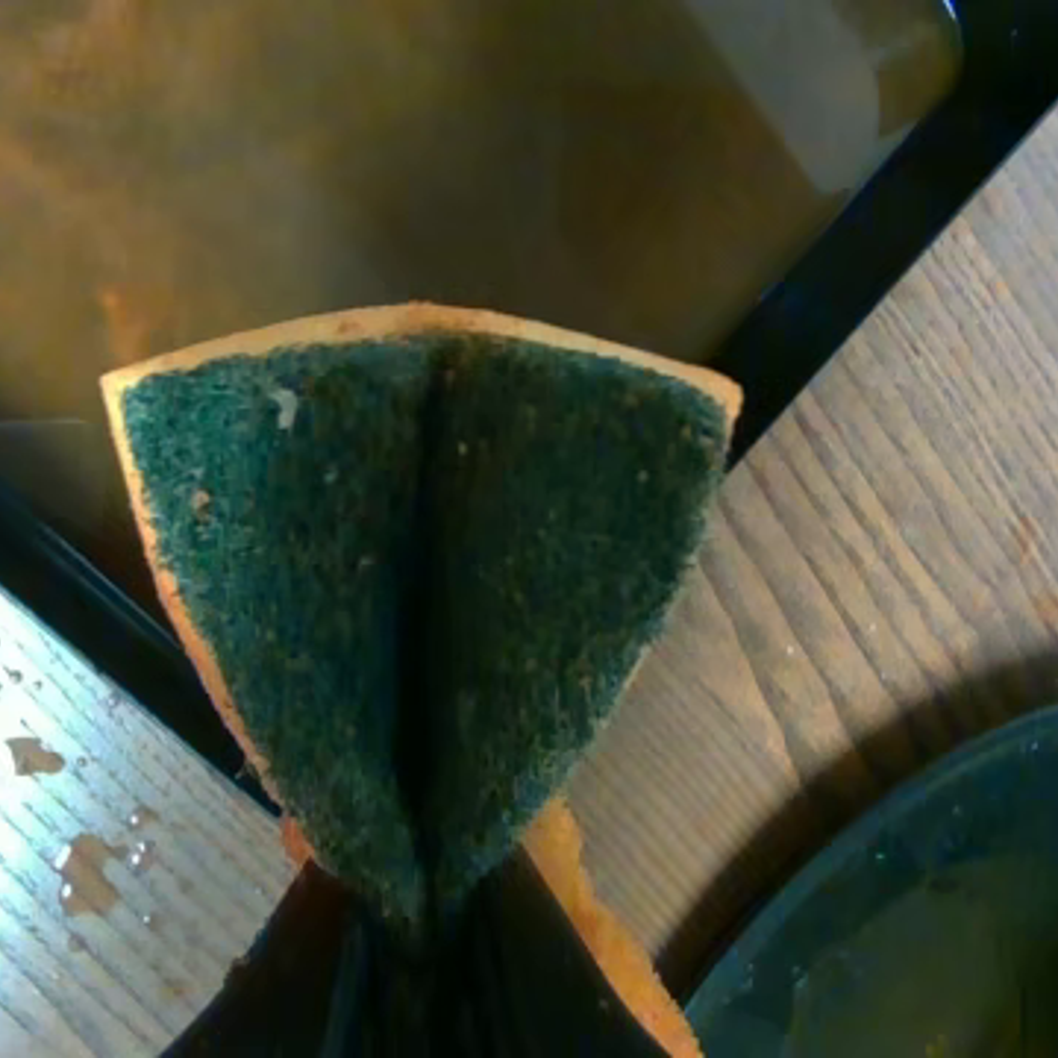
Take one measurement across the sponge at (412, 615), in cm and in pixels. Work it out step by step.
Physical size ≈ 4.0 cm
Endpoints: (203, 676), (697, 533)
Size in the image = sqrt((697 - 203)^2 + (676 - 533)^2) = 514 px
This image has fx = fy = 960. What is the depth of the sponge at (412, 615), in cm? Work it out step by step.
Distance from the camera = focal length * physical size / size in the image = 960 * 4.0 / 514 = 7.5 cm
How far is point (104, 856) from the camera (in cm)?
22.3
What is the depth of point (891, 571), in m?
0.270
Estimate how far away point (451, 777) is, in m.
0.074
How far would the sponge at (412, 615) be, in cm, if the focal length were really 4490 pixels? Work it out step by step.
Distance from the camera = focal length * physical size / size in the image = 4490 * 4.0 / 514 = 34.9 cm
